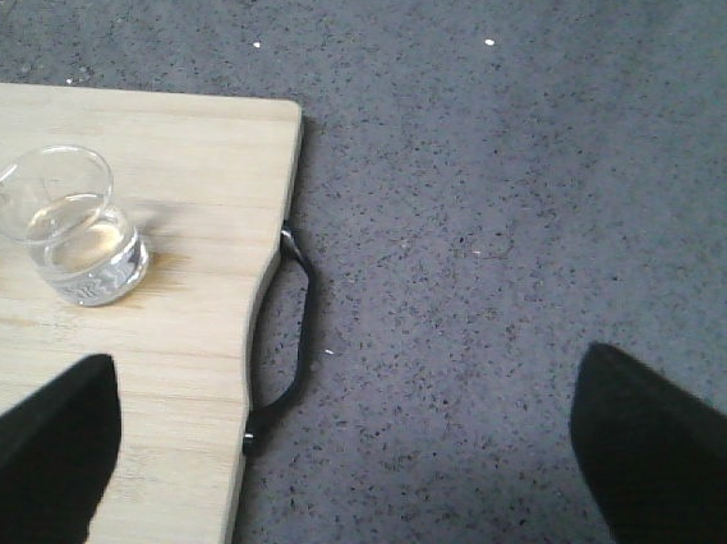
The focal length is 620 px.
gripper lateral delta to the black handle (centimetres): left: 3.7
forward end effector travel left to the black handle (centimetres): 12.2
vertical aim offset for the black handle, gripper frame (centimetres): down: 9.9
